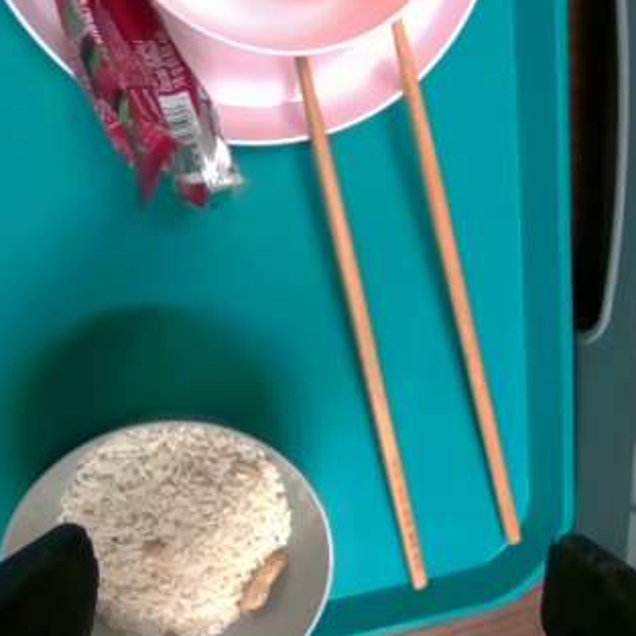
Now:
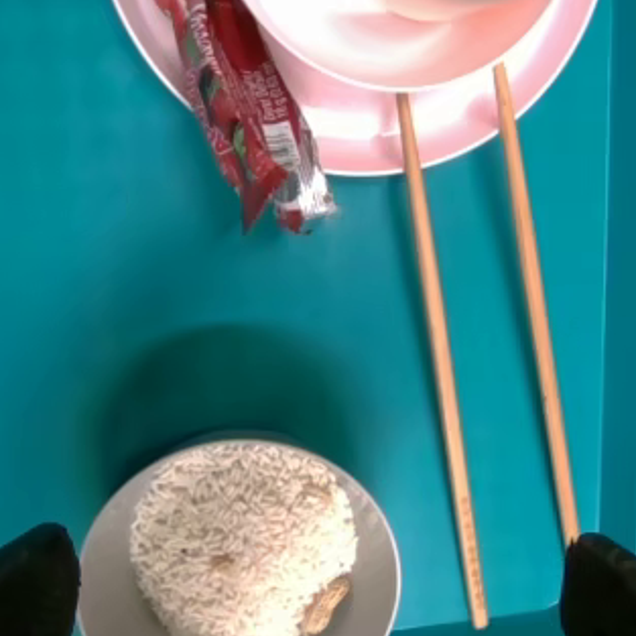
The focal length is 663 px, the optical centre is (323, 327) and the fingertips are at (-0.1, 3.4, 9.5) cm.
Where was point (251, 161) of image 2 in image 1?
[139, 133]
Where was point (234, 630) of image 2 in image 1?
[173, 614]
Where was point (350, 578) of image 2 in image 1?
[286, 551]
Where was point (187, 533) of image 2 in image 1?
[117, 521]
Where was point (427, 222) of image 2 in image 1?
[337, 189]
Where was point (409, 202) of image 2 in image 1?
[317, 169]
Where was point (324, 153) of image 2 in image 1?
[226, 123]
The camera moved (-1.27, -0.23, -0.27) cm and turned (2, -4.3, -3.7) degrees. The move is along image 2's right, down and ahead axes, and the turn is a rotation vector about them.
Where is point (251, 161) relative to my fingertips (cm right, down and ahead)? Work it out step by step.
Same point in image 1: (139, 133)
Lens distortion: small
With the camera's turn undone = (139, 133) rotated by (-2, 4.3, 3.7) degrees = (205, 151)
Shift in x = 205 - 251 = -46 px
Pixels from centre = 205 - 323 = -118 px
Depth = (focal length × move right - pixels from centre × move ahead) / shift = (663 × (-1.27) - (-118) × (-0.27)) / (-46) = (-842.01 - 31.86) / (-46) = -873.87 / (-46) = 19.0 cm
Right of the camera = (x - centre x) × depth / focal length = (251 - 323) × 19.0 / 663 = -2.1 cm
Down from the camera = (y - centre y) × depth / focal length = (161 - 327) × 19.0 / 663 = -4.8 cm
Offset = (right, down, depth) - fingertips = (-2.1, -4.8, 19.0) - (-0.1, 3.4, 9.5) = (-2.0, -8.2, 9.5) cm
If I closed now, would that point be between the fingertips? no
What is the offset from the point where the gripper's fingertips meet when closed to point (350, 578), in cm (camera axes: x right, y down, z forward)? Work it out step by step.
Same point in image 1: (286, 551)
Lens distortion: small
With the camera's turn undone = (286, 551) rotated by (-2, 4.3, 3.7) degrees = (320, 575)
Shift in x = 320 - 350 = -30 px
Pixels from centre = 320 - 323 = -3 px
Depth = (focal length × move right - pixels from centre × move ahead) / shift = (663 × (-1.27) - (-3) × (-0.27)) / (-30) = (-842.01 - 0.81) / (-30) = -842.82 / (-30) = 28.1 cm
Right of the camera = (x - centre x) × depth / focal length = (350 - 323) × 28.1 / 663 = 1.1 cm
Down from the camera = (y - centre y) × depth / focal length = (578 - 327) × 28.1 / 663 = 10.6 cm
Offset = (right, down, depth) - fingertips = (1.1, 10.6, 28.1) - (-0.1, 3.4, 9.5) = (1.2, 7.2, 18.6) cm
If I closed now, would that point be between the fingertips? no
